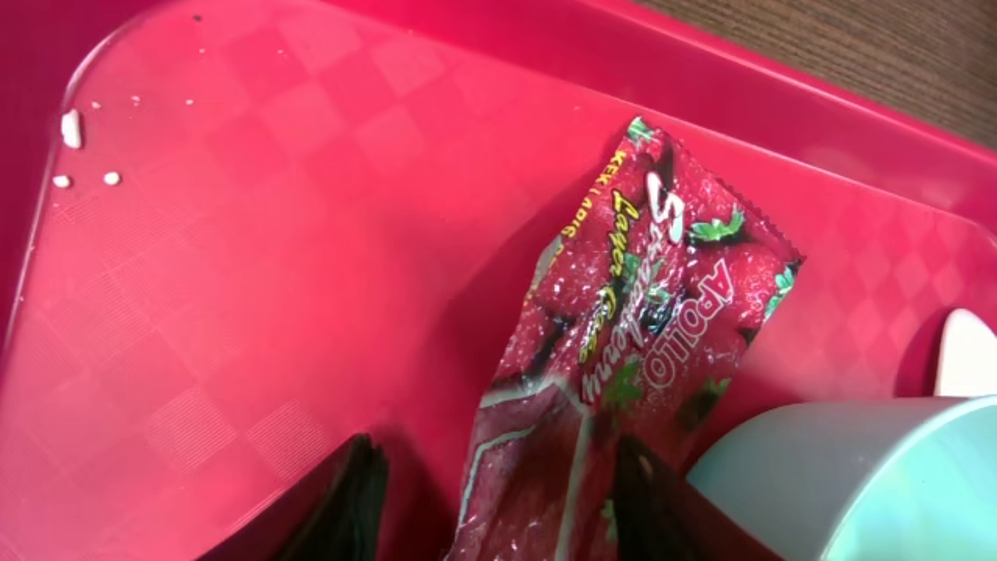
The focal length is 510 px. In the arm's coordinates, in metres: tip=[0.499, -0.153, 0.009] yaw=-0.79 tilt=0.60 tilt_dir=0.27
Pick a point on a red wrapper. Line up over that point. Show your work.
Red wrapper: at (623, 359)
Going straight down, the gripper lands at: (494, 460)
Gap right in the picture: about 0.027 m
Gap up in the picture: about 0.019 m
Picture right, in the arm's axes = (cos(yaw), sin(yaw)) = (cos(-0.79), sin(-0.79)) = (0.704, -0.710)
Picture up, in the arm's axes = (-sin(yaw), cos(yaw)) = (0.710, 0.704)
Move = gap right * picture right + gap up * picture up = 0.027 * (0.704, -0.710) + 0.019 * (0.710, 0.704) = (0.032, -0.006) m
New position = tip + move = (0.499, -0.153) + (0.032, -0.006) = (0.531, -0.159) m
Length of the move = sqrt(0.032^2 + (-0.006)^2) = 0.033 m
Already lined up (within 0.02 m)? 0.033 >= 0.02, so no
